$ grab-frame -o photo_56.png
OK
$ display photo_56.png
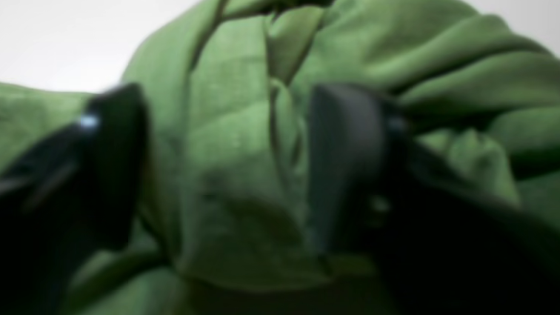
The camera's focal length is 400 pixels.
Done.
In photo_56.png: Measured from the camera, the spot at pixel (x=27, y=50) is 179mm away.
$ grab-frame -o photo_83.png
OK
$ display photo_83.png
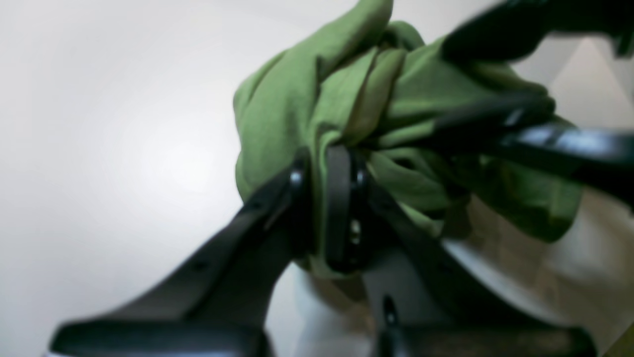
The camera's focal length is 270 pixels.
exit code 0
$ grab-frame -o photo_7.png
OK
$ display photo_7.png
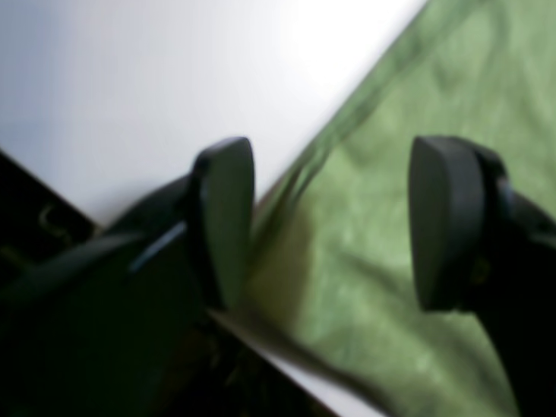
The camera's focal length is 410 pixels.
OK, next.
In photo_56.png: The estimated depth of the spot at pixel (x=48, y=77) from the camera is 175mm.
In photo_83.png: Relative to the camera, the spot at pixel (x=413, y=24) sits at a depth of 260mm.
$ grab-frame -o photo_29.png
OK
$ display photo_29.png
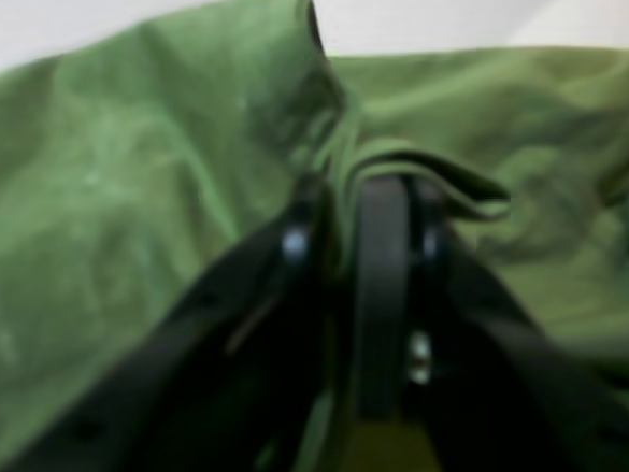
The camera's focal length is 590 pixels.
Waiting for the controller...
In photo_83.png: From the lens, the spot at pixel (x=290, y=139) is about 120mm away.
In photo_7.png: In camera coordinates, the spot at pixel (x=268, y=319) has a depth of 172mm.
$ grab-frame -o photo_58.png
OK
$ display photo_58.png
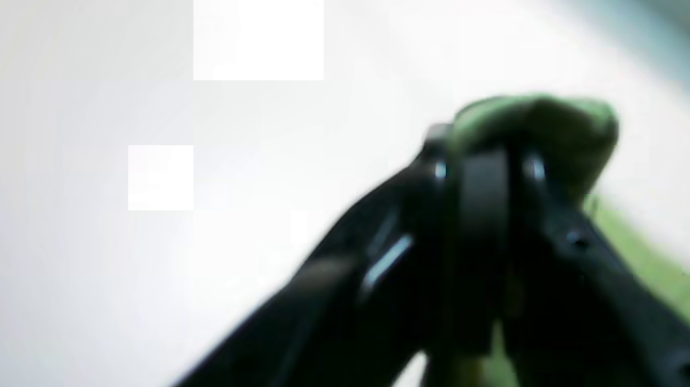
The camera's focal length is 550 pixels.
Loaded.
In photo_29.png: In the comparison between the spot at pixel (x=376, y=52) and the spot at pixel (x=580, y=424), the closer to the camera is the spot at pixel (x=580, y=424).
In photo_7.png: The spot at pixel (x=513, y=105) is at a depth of 197mm.
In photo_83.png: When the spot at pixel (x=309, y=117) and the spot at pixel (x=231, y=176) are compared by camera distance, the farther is the spot at pixel (x=231, y=176).
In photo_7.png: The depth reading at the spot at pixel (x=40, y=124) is 147mm.
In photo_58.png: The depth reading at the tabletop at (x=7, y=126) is 267mm.
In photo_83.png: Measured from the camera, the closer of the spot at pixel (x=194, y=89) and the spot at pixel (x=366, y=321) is the spot at pixel (x=366, y=321).
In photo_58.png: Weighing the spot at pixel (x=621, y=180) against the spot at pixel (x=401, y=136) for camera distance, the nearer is the spot at pixel (x=401, y=136).
